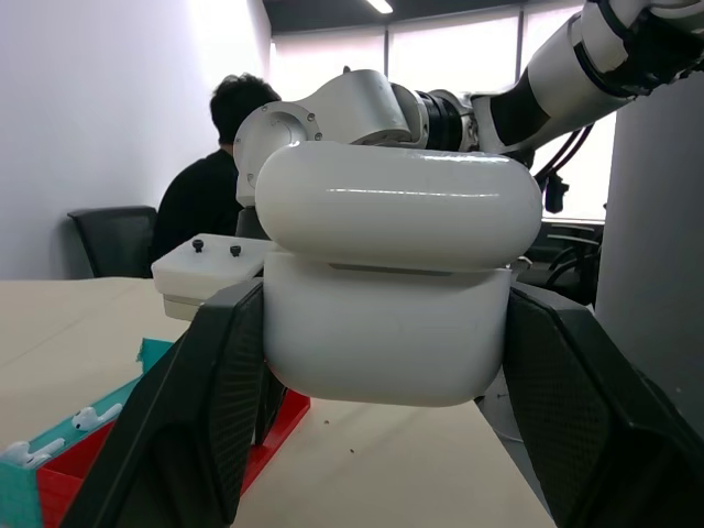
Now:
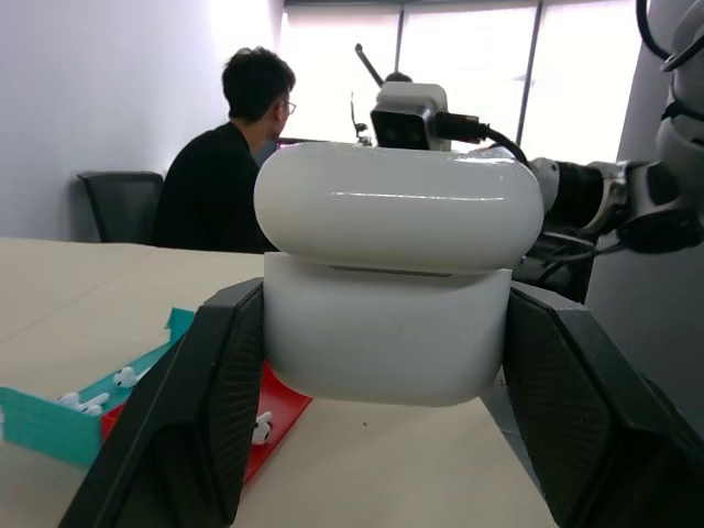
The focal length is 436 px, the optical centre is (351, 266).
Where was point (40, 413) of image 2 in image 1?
out of view
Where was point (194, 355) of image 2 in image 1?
on the gripper
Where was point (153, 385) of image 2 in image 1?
on the gripper
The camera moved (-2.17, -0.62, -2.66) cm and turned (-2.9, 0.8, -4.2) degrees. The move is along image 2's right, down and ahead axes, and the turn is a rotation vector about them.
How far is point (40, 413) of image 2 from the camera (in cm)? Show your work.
In image 1: out of view, so can't triangulate
Estimated depth ≈ 24.2 cm
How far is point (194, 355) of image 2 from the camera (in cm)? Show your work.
In image 1: it moves with the camera, so can't triangulate
Estimated depth ≈ 6.7 cm
